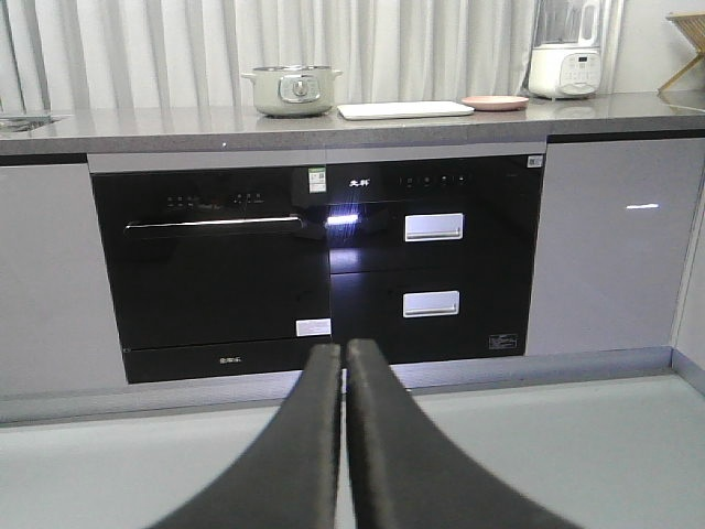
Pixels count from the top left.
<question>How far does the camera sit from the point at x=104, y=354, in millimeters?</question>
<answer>Around 1529 mm.</answer>
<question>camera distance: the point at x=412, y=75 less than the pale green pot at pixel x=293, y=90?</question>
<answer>no</answer>
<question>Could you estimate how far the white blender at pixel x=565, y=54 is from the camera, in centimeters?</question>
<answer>The depth is 176.7 cm.</answer>
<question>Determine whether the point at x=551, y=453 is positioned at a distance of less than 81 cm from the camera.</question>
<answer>no</answer>
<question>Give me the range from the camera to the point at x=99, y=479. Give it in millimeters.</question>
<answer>It's 1376 mm away.</answer>
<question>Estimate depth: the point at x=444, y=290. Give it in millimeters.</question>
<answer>Estimated at 1600 mm.</answer>
